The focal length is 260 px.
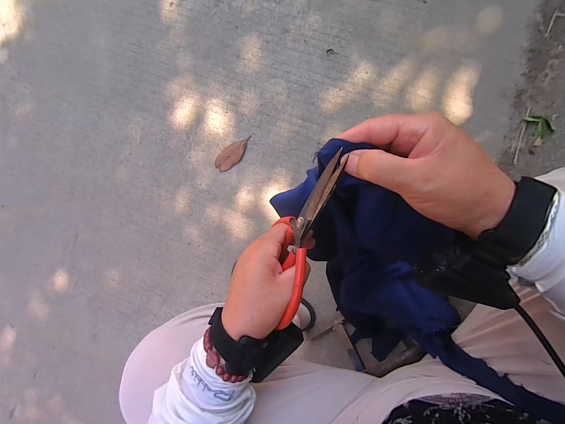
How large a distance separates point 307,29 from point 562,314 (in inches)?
31.81

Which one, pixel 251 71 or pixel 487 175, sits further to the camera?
pixel 251 71

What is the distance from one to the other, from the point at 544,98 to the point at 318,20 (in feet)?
2.031

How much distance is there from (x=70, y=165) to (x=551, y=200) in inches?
44.51

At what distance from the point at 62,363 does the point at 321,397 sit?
1.036 m

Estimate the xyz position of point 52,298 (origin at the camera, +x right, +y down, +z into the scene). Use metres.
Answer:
(-0.799, 0.300, 0.897)

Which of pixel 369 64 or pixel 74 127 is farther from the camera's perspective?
pixel 74 127

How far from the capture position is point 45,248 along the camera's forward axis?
0.898 m

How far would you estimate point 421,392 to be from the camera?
0.995 ft

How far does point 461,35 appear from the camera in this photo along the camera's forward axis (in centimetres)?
67.3

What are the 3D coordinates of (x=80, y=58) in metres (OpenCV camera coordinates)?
(-0.668, -0.508, 0.853)

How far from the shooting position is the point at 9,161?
902 millimetres

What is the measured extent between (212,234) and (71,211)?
507 mm

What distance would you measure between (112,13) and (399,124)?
1.064 metres

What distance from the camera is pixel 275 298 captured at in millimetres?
236

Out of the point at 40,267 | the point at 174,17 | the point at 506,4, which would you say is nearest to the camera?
the point at 506,4

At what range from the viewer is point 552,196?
17.0 centimetres

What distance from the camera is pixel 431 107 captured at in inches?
27.26

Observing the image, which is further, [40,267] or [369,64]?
[40,267]

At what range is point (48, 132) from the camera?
87.2cm

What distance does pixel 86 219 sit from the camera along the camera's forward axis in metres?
0.857

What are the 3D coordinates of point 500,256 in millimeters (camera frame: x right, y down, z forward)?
(162, 33, 192)

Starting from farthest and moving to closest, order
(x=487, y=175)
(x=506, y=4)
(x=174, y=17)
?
(x=174, y=17), (x=506, y=4), (x=487, y=175)
